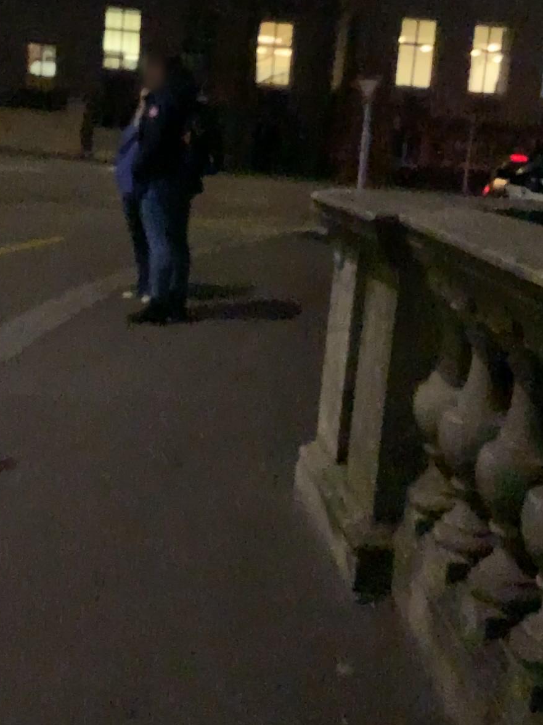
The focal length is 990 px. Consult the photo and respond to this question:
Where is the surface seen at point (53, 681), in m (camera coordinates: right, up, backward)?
(-0.50, -0.72, -2.31)

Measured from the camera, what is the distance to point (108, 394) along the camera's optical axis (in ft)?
15.2

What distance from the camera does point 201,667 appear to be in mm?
2418

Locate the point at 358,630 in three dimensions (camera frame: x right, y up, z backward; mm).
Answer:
(223, -690, -2642)

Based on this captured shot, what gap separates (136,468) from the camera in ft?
12.0

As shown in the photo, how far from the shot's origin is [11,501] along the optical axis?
10.8ft

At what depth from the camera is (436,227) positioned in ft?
7.44

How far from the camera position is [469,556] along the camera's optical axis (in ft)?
7.85

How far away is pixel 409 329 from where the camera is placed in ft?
8.61

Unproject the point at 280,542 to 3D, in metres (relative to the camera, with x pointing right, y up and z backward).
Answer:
(0.02, -0.56, -3.13)

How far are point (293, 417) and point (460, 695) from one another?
7.54 ft

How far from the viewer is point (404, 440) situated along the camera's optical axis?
107 inches

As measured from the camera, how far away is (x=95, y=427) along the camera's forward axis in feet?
13.5
